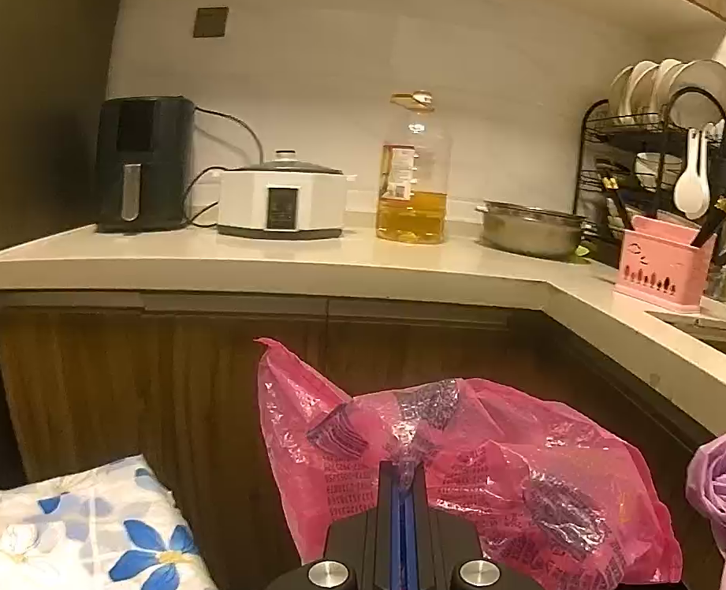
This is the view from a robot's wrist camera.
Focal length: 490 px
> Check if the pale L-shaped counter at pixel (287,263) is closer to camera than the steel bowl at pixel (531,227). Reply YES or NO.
YES
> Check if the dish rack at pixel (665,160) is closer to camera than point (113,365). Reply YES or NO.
NO
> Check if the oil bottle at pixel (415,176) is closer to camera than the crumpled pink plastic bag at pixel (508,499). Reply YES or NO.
NO
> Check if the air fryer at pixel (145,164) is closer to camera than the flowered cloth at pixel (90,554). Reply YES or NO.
NO
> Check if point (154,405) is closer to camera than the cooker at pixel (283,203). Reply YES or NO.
YES
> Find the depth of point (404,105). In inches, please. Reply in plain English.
Measured from the camera, point (404,105) is 40.1 inches away.
